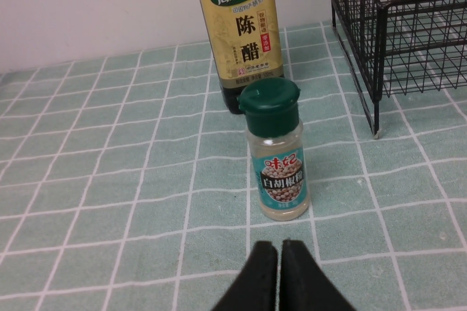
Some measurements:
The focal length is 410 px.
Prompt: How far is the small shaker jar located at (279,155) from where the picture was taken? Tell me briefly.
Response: Along the camera's viewing axis, the small shaker jar located at (279,155) is 0.268 metres out.

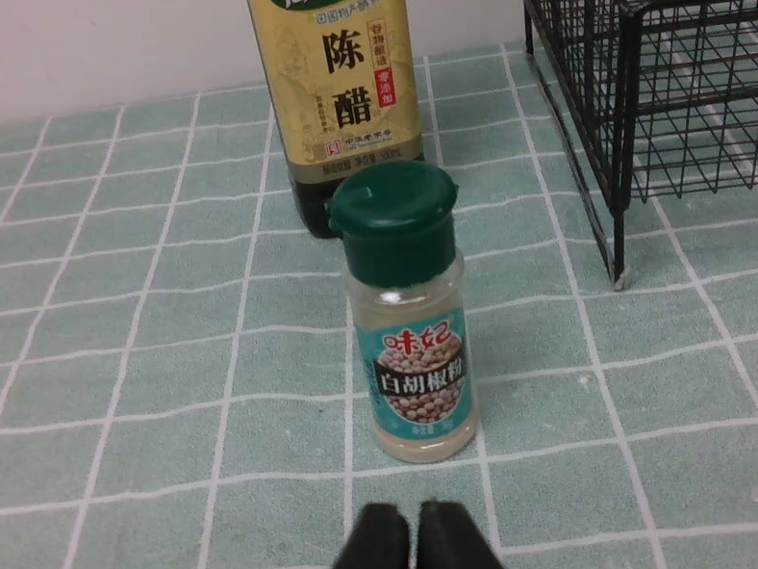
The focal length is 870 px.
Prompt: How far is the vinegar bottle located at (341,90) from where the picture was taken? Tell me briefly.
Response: Along the camera's viewing axis, the vinegar bottle located at (341,90) is 0.372 metres out.

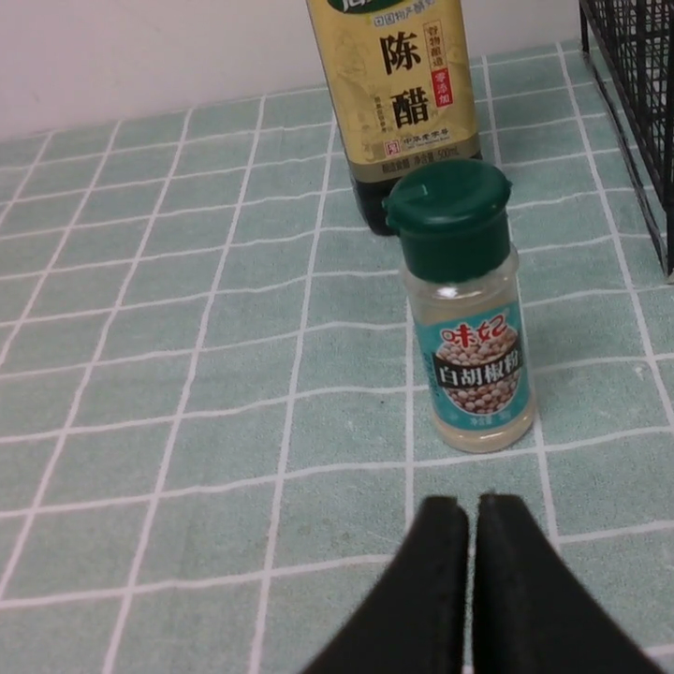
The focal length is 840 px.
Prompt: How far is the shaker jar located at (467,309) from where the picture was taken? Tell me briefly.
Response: Along the camera's viewing axis, the shaker jar located at (467,309) is 0.267 metres out.

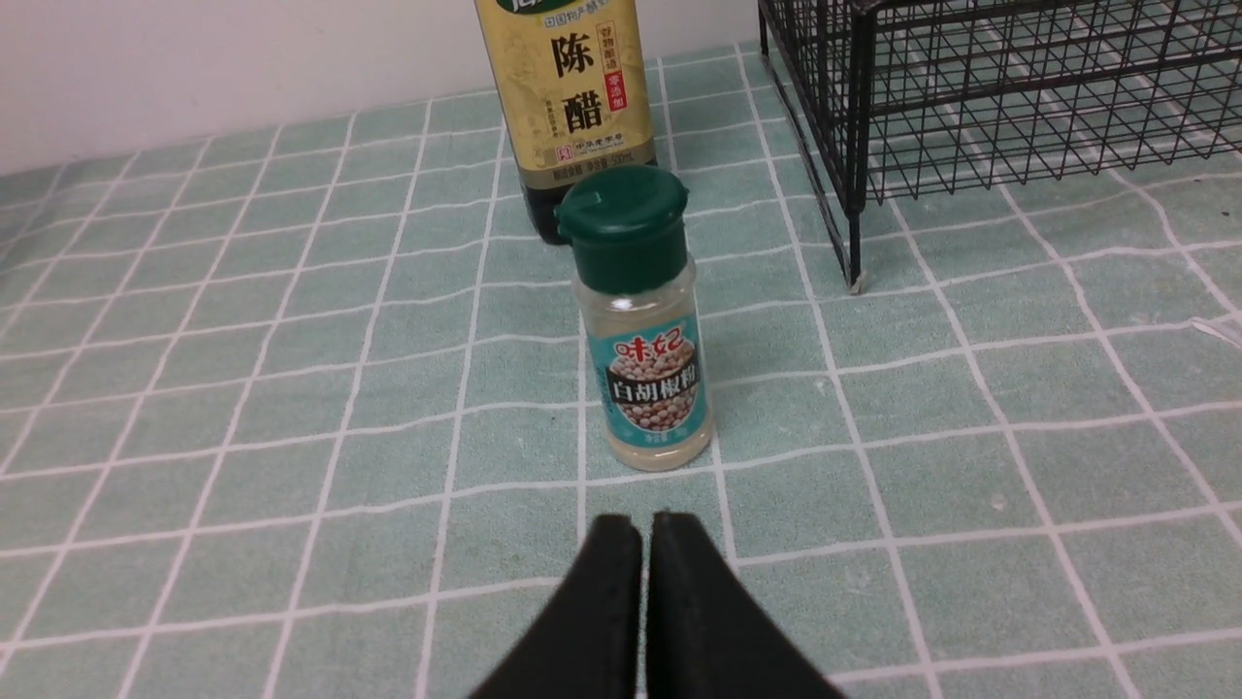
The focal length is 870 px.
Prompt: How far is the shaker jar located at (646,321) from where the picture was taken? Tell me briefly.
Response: Along the camera's viewing axis, the shaker jar located at (646,321) is 0.266 metres out.

